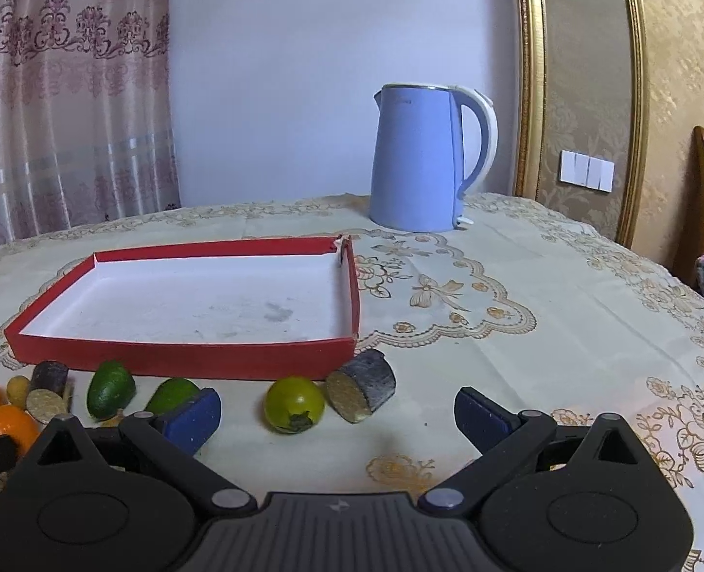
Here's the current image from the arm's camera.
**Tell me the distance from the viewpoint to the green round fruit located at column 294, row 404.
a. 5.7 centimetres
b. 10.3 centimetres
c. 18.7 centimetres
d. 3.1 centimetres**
c. 18.7 centimetres

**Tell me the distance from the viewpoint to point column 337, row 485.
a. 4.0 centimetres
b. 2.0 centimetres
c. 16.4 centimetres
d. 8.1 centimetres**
c. 16.4 centimetres

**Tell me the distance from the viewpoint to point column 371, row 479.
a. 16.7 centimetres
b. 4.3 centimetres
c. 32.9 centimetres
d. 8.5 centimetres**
a. 16.7 centimetres

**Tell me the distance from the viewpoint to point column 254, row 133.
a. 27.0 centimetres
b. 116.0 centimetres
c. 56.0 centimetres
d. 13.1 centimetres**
b. 116.0 centimetres

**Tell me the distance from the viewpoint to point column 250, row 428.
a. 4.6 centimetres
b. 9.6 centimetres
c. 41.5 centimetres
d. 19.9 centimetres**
d. 19.9 centimetres

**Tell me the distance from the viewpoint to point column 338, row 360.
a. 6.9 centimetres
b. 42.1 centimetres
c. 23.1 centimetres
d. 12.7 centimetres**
c. 23.1 centimetres

